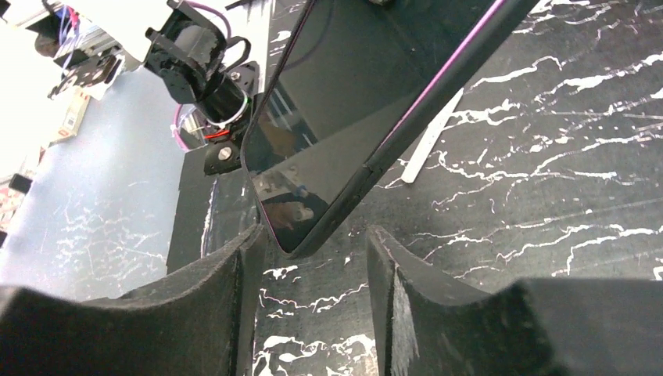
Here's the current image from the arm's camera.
How do the spot at pixel <228, 221> and the spot at pixel <102, 200> compare, which is closer to the camera? Answer in a sentence. The spot at pixel <228, 221> is closest.
What's the spatial distance between the spot at pixel <228, 221> and the spot at pixel <102, 200> (centimeters)? Tell me briefly. Straight line: 25.8 cm.
Would you say the spot at pixel <216, 334> sits under 11 cm away from the camera? Yes or no? yes
Which would the camera see as farther away: the spot at pixel <522, 83> or the spot at pixel <372, 84>? Tell me briefly. Looks like the spot at pixel <522, 83>.
depth from camera for the spot at pixel <593, 260>
I need it in centimeters. Tell me briefly. Maybe 24.5 cm.
Say how far the spot at pixel <522, 83> is from the spot at pixel <216, 334>. I need it in centimeters. Tell me briefly. Best guess: 36.4 cm.
If you measured straight from the spot at pixel <593, 260> to the spot at pixel <372, 84> with a ruler, what would you get (centimeters)? Tell me briefly. 23.9 cm or so.
How far is the spot at pixel <105, 196> from me, looking through this camera (centimeters)? Tell me briefly. Looks like 51.7 cm.
